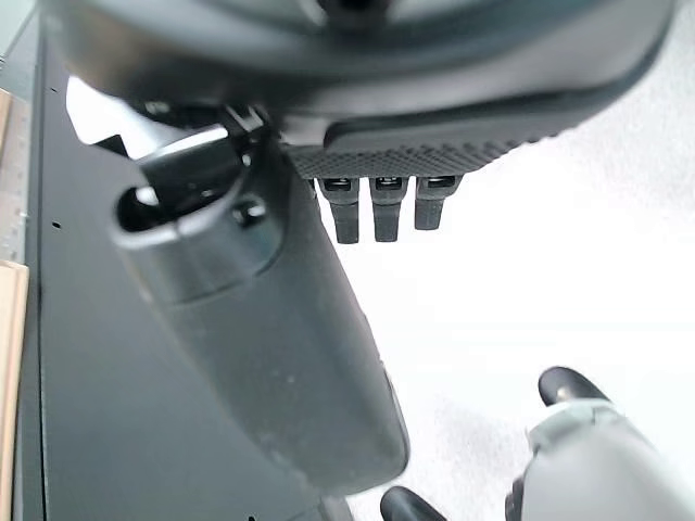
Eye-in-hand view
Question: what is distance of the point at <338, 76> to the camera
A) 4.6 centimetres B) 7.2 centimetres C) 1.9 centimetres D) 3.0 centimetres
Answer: A

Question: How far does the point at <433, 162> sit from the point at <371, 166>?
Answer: 1.4 centimetres

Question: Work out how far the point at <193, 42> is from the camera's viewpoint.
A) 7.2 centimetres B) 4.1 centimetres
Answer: B

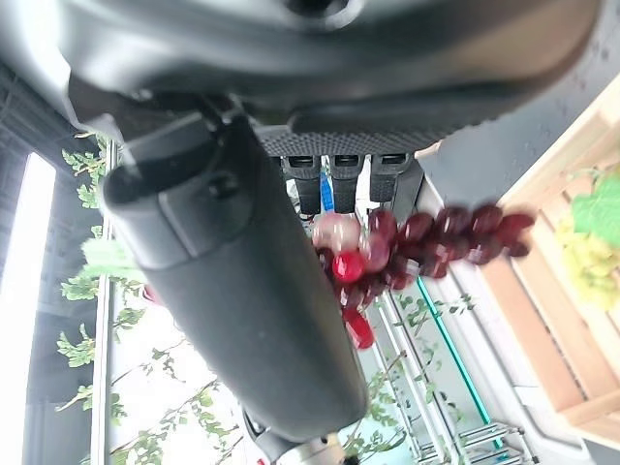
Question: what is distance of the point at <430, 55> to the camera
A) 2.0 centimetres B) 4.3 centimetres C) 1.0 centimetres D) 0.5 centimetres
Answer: B

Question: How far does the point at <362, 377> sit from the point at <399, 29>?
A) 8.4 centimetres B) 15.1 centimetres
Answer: A

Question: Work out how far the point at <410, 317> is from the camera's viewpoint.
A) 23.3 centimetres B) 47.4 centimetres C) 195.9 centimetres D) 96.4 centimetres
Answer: D

